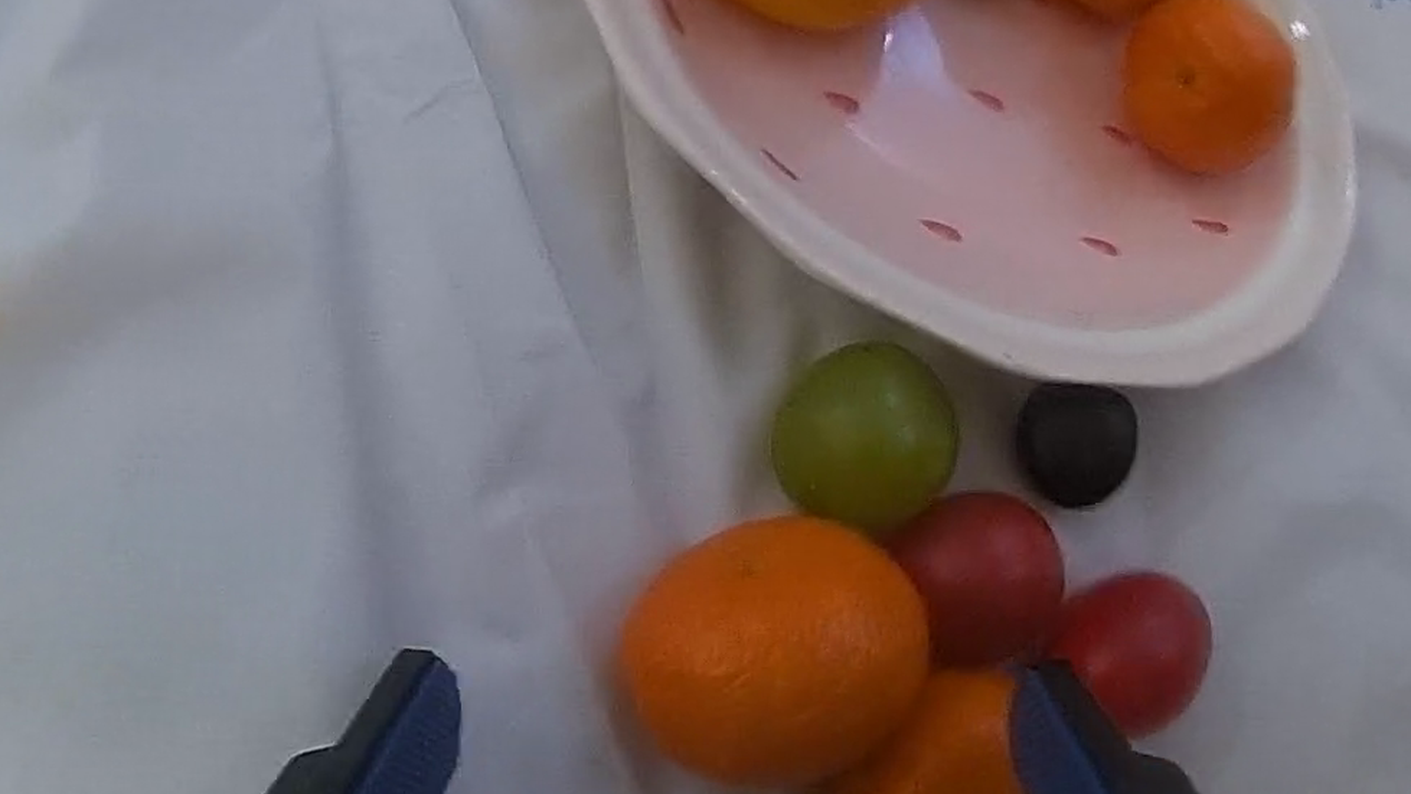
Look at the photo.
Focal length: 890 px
(1) Which one, the green grape @ (864, 430) or the small mandarin @ (1209, 81), is not the rightmost of the two?
Solution: the green grape
(2) If the green grape @ (864, 430) got shoved away from the small mandarin @ (1209, 81), would it move to the right from the camera's view?
Solution: no
(3) Which side edge of the frame is the pink plate @ (1015, 189) farthest from: right or left?
Solution: left
